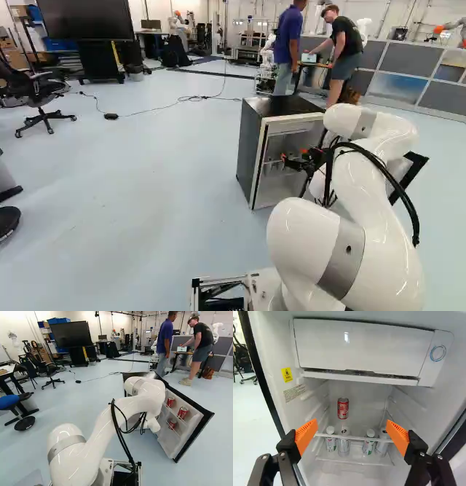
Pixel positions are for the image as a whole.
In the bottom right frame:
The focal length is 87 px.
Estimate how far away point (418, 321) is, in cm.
18.5
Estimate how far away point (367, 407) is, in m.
0.593
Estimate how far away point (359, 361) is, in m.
0.227
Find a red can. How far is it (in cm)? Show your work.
Pixel: (343, 408)
Edge pixels: (343, 398), (343, 419)
Span in pixels = 419 - 398 = 21 px
Physical span ~ 11.2 cm
Distance from the camera = focal length * physical span / span in pixels = 87 * 11.2 / 21 = 46.4 cm
